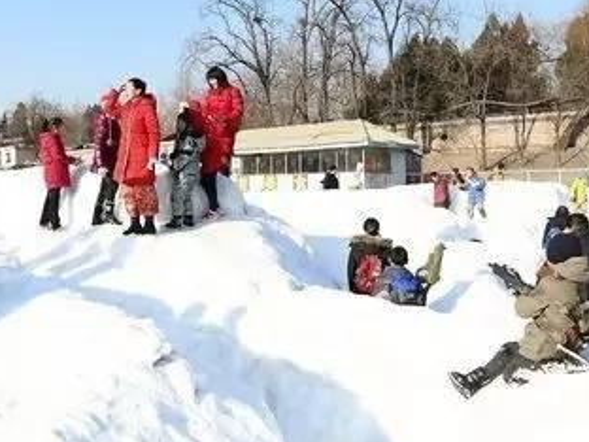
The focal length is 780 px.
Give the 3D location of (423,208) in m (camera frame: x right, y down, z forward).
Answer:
(3.63, -0.38, 23.97)

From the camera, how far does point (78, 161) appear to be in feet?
32.6

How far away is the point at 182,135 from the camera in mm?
8768

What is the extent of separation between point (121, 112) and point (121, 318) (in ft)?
13.1

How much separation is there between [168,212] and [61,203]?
4.54ft

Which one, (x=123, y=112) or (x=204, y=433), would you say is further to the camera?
(x=123, y=112)

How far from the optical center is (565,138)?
158 feet

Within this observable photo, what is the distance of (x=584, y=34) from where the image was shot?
184ft

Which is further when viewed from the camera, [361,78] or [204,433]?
[361,78]

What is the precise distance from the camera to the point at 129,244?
310 inches

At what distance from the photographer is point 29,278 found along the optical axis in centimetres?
666

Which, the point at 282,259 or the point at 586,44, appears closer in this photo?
the point at 282,259

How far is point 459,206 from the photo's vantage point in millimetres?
26096

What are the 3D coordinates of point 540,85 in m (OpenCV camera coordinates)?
(15.64, -8.89, 54.88)

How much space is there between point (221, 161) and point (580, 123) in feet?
141

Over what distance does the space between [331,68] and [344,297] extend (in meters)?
47.4

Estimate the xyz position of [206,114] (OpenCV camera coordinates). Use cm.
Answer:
(-103, -124, 899)

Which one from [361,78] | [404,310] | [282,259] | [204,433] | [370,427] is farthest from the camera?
[361,78]

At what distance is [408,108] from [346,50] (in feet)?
19.4

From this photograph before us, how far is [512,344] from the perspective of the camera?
575 cm

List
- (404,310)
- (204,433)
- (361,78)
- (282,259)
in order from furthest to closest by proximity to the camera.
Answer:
(361,78)
(282,259)
(404,310)
(204,433)

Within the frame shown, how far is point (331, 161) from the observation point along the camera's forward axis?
1398 inches

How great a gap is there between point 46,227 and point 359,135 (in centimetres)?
2717
